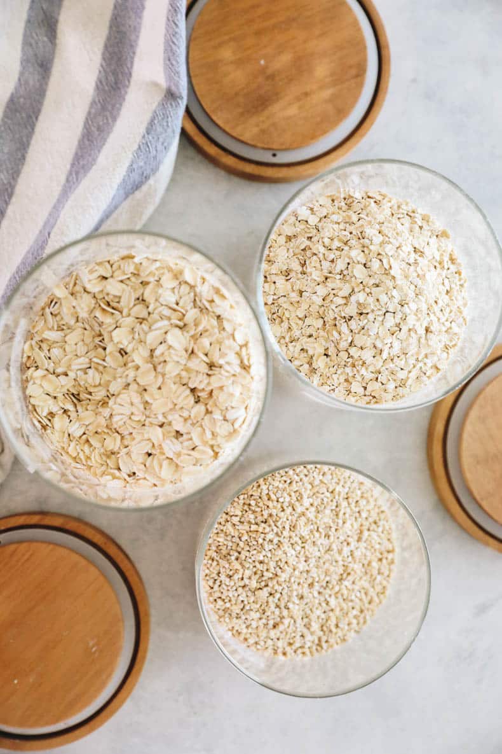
Prompt: Estimate the clear glass jar with oats at pixel <311, 578>'s real width, not how big it looks in the image.
Response: approximately 9.9 centimetres

Prompt: Give me the width of the glass jar rim at pixel <227, 504>, please.
Response: approximately 9.7 centimetres

Prompt: Between the glass jar rim at pixel <227, 504> and the clear glass jar with oats at pixel <311, 578>, what's the distance?
Response: approximately 5.1 centimetres

